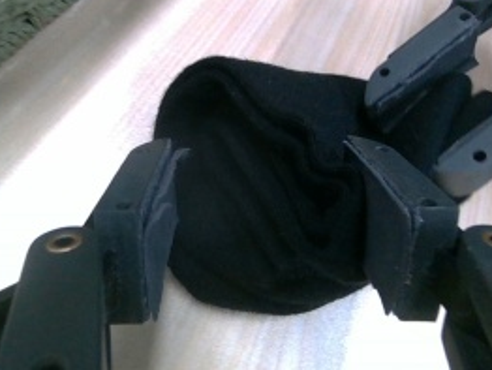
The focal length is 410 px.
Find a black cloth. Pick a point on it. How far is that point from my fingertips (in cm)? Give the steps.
Where the fingertips would meet: at (254, 171), depth ≈ 11.4 cm
Black cloth: at (267, 252), depth ≈ 9.4 cm
Ahead = object depth − fingertip depth = 9.4 − 11.4 = -2.0 cm
Right of the fingertips ≈ 0.1 cm
Down from the fingertips ≈ 1.7 cm
Distance = √(ahead² + right² + down²) = √((-2.0)² + 0.1² + 1.7²) = 2.6 cm
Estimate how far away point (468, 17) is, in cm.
11.5
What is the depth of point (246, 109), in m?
0.093
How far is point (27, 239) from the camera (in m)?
0.109
